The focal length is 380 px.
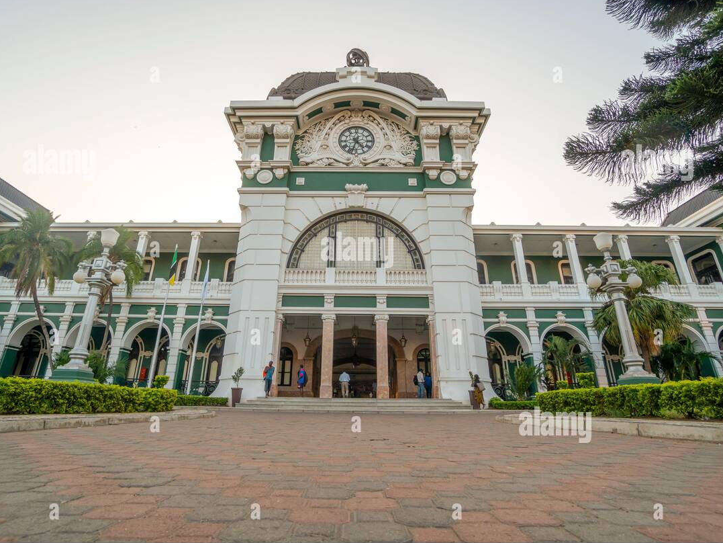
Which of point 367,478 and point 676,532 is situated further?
point 367,478

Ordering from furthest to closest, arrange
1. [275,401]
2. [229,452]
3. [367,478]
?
[275,401] → [229,452] → [367,478]

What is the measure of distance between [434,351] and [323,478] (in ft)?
48.4

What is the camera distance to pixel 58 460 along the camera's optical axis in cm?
305

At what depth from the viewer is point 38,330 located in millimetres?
21211

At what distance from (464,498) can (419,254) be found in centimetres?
1671

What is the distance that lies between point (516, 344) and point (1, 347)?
2662 centimetres

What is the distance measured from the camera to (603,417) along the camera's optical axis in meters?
7.85

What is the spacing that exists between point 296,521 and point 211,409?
1100 cm

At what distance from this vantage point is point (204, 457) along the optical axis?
3.48 meters

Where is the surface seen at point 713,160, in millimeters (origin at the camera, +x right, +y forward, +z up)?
(5819, 6365, 1832)

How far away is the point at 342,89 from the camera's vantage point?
20447mm

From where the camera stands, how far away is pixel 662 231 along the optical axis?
2046 centimetres

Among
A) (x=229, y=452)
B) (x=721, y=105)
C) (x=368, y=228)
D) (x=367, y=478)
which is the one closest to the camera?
(x=367, y=478)

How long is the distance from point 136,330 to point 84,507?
20.2m

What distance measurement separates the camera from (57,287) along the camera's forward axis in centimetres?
1990

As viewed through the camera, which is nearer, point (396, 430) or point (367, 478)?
point (367, 478)

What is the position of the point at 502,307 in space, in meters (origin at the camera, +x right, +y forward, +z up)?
(7.16, 19.26, -1.83)

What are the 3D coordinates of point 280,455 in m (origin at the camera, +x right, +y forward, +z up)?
(-0.81, 3.71, -1.84)

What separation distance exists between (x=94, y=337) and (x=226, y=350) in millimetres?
10424

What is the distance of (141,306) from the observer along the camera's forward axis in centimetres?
1941

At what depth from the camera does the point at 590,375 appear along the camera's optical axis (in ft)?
38.4

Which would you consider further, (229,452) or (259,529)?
(229,452)
